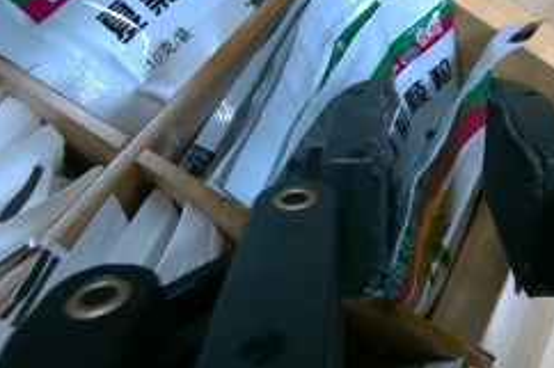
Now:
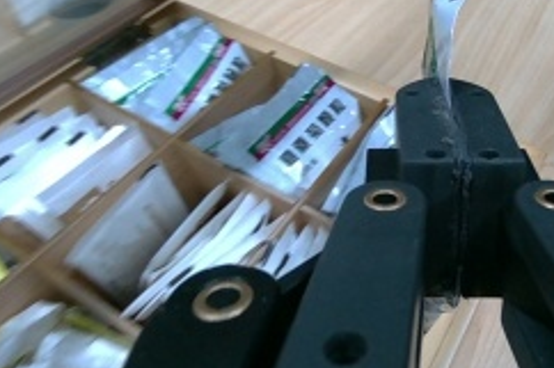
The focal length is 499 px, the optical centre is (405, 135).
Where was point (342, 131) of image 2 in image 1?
out of view
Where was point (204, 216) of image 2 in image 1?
out of view
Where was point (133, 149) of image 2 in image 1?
out of view
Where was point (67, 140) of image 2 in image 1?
out of view
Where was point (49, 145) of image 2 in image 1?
out of view
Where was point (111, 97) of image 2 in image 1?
out of view
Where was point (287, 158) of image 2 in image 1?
[114, 22]
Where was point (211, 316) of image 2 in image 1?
on the gripper
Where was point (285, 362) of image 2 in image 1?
on the gripper
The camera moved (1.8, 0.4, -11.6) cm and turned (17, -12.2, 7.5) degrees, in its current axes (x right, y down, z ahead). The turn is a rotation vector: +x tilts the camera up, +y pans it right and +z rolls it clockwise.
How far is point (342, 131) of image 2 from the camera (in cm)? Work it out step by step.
Same point in image 1: out of view, so can't triangulate
Depth by eye ~ 24.0 cm
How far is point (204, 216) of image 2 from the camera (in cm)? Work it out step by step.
Same point in image 1: out of view, so can't triangulate
Depth by eye ~ 21.0 cm
